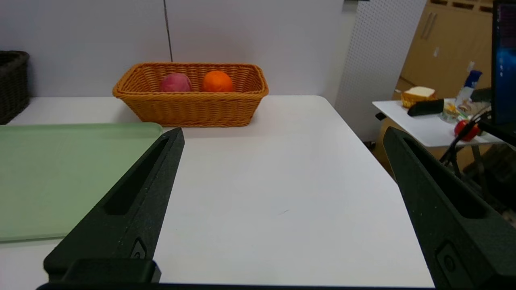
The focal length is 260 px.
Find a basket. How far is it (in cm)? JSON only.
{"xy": [196, 108], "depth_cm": 50.5}
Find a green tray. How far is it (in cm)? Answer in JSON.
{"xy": [65, 161], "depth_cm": 42.4}
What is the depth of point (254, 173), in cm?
43.4
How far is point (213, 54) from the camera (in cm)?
63.1
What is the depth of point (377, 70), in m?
1.573
